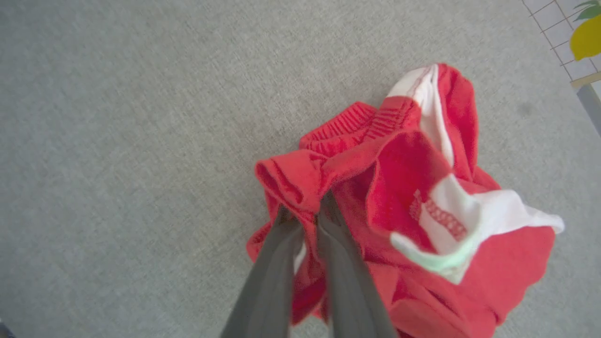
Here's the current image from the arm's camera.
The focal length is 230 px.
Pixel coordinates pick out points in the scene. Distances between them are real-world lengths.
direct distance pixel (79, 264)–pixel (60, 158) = 2 inches
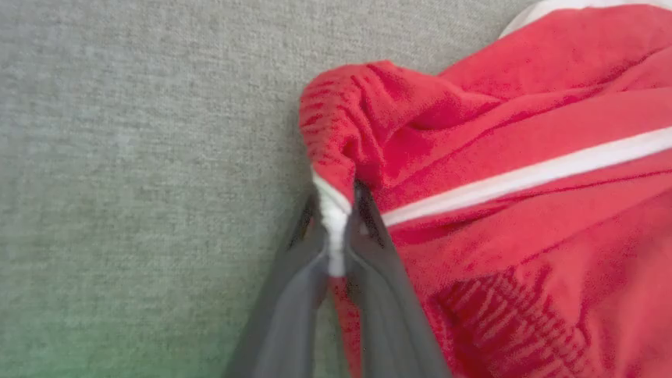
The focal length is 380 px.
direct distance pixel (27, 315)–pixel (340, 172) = 3 inches
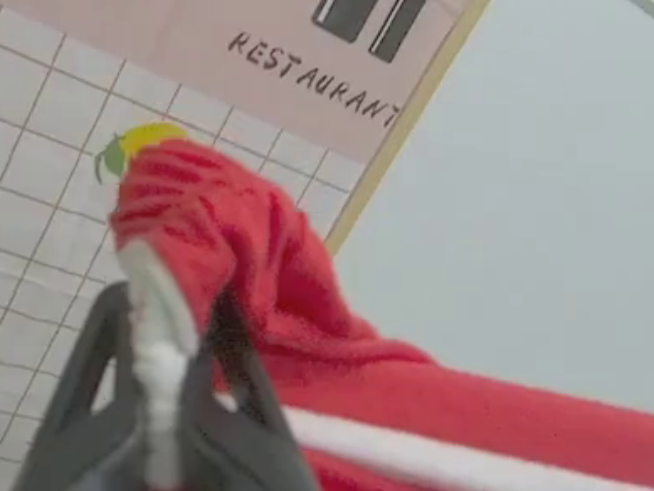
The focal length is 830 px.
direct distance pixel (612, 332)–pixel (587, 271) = 6 inches
